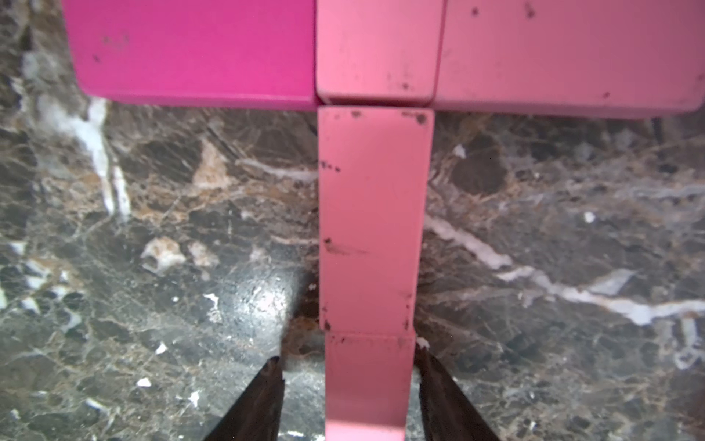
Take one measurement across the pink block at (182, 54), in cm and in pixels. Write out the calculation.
Physical size ≈ 6.0 cm
Edge pixels: (72, 54), (314, 54)
Size in pixels = 314 − 72 = 242 px
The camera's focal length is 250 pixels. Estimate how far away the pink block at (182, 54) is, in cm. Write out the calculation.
Depth = focal length × physical size / size in pixels = 250 × 6.0 / 242 = 6.2 cm
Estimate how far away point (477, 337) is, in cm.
9.2
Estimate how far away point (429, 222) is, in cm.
8.2
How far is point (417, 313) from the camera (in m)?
0.09
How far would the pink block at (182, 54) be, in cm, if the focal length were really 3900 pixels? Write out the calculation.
Depth = focal length × physical size / size in pixels = 3900 × 6.0 / 242 = 96.7 cm
